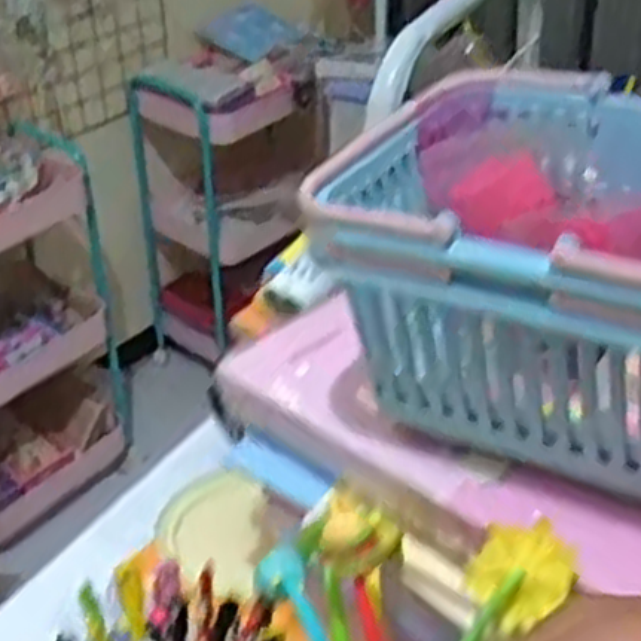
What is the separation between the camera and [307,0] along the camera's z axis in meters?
2.339

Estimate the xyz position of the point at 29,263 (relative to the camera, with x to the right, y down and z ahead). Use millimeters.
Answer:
(-537, -104, 2005)

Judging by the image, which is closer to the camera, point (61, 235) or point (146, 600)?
point (146, 600)

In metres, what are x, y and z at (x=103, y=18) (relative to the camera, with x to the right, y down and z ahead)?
(-0.401, -0.559, 2.008)

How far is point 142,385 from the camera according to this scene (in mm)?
2409

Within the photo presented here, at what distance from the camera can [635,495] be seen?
1.136ft

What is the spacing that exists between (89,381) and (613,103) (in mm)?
1831

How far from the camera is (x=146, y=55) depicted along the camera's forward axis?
2118 millimetres

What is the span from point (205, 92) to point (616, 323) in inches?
69.91

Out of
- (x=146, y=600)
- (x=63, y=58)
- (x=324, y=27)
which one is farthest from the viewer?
(x=324, y=27)

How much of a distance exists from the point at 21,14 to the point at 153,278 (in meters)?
0.672

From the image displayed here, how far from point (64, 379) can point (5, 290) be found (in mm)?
271

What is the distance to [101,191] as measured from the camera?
7.105ft

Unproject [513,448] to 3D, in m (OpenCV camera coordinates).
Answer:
(0.066, 0.044, 0.362)

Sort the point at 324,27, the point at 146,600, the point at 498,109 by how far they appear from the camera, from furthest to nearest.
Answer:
the point at 324,27
the point at 498,109
the point at 146,600

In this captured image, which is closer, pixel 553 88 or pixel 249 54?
pixel 553 88

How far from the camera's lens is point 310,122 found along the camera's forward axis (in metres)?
2.012

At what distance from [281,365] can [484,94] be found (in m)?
0.134

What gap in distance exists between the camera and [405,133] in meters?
0.391

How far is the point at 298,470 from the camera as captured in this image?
1.428 feet

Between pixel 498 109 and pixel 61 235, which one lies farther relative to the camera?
pixel 61 235

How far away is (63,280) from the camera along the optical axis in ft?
6.681

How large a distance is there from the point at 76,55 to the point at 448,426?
1.733m
